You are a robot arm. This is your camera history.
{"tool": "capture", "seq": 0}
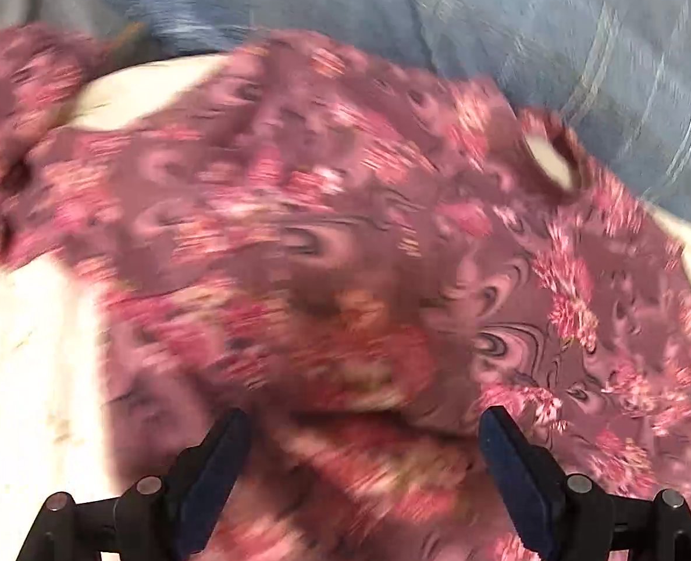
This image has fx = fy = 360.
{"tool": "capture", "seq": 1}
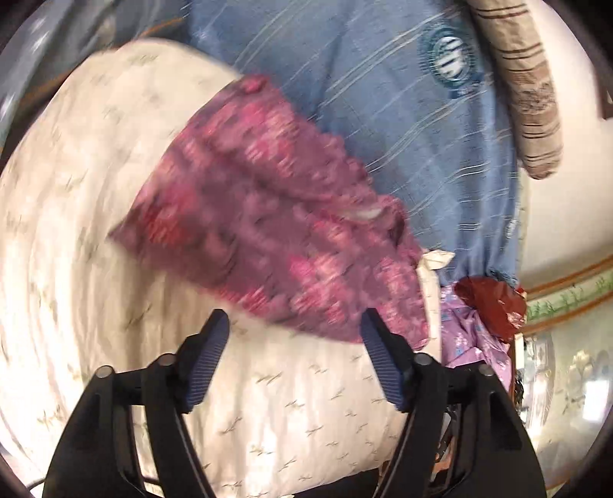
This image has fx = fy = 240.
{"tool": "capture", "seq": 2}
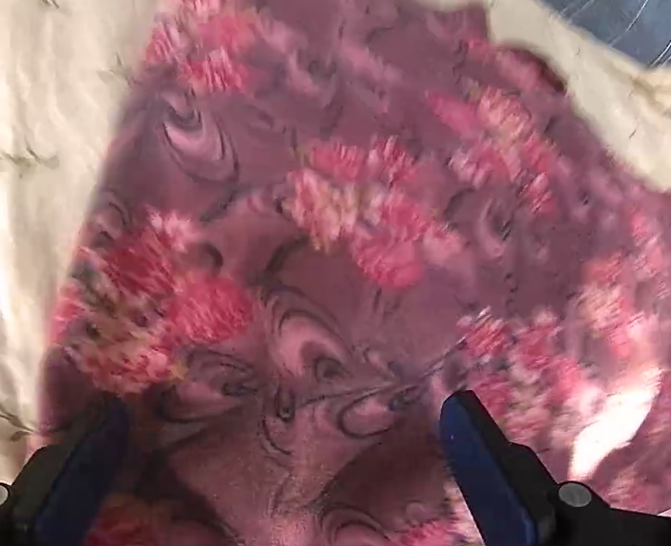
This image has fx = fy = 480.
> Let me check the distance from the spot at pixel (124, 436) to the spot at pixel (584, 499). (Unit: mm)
101 mm
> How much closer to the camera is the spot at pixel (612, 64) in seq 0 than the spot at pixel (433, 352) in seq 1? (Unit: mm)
315 mm
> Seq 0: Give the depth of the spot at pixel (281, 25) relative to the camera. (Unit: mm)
223 mm
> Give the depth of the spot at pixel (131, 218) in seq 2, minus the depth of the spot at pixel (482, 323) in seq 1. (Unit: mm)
-509 mm
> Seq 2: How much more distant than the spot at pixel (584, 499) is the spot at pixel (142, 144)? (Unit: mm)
63 mm
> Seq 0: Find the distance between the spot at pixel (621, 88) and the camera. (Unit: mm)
213 mm
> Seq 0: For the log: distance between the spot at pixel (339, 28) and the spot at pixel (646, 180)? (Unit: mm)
329 mm
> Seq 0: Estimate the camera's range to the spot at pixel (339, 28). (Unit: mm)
224 mm
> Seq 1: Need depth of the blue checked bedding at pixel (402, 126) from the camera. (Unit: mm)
321 mm
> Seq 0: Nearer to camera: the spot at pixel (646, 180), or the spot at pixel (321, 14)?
The spot at pixel (321, 14)
